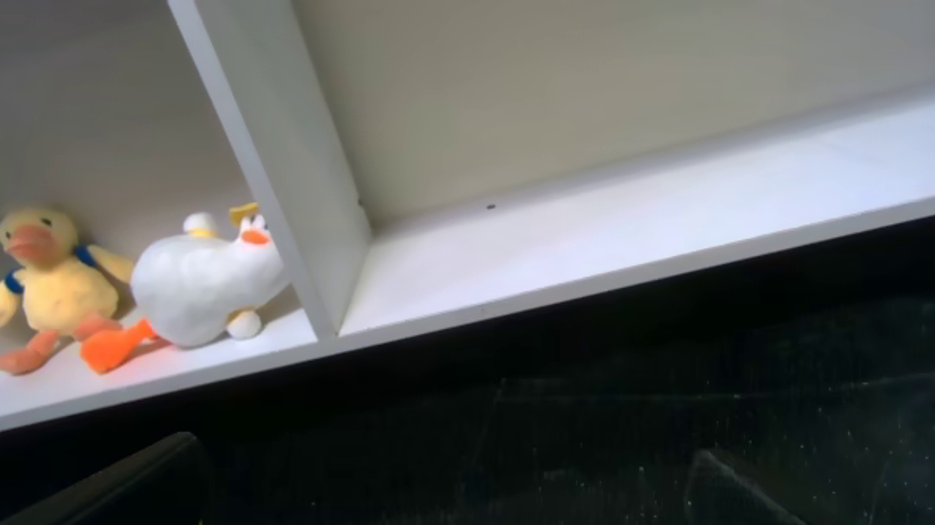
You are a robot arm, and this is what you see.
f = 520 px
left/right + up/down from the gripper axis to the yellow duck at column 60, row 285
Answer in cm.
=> 32.0 cm to the left and 11.8 cm down.
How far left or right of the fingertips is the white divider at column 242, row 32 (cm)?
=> 12.4 cm to the left.
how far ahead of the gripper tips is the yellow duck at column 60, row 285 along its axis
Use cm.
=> About 28.5 cm.
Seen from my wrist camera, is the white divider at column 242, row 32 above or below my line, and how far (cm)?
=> 6.4 cm up.
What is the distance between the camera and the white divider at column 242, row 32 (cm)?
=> About 29.2 cm.
